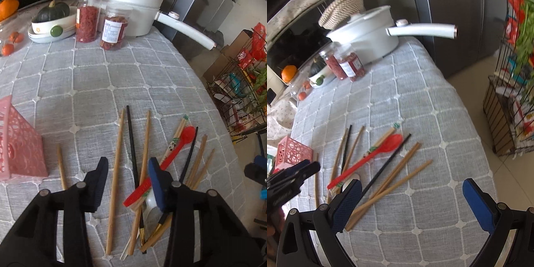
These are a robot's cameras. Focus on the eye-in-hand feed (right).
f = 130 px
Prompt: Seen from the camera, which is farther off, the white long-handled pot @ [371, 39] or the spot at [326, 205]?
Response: The white long-handled pot @ [371, 39]

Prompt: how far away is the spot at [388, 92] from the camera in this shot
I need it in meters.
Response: About 0.30 m

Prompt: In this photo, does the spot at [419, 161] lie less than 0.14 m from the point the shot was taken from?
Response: No

